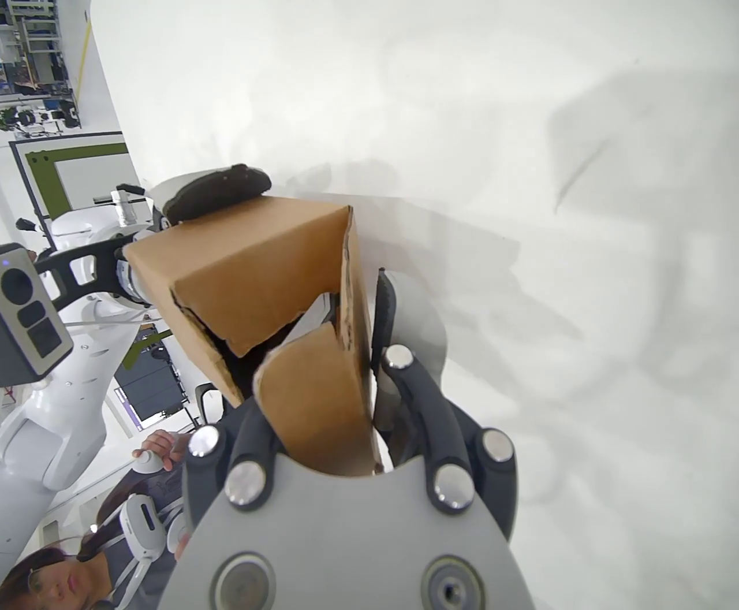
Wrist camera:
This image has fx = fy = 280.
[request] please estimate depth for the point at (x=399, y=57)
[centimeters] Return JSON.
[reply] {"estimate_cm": 12}
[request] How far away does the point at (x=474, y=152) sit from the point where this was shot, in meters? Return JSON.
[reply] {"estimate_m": 0.11}
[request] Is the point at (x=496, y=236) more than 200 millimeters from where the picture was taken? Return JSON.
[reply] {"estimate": false}
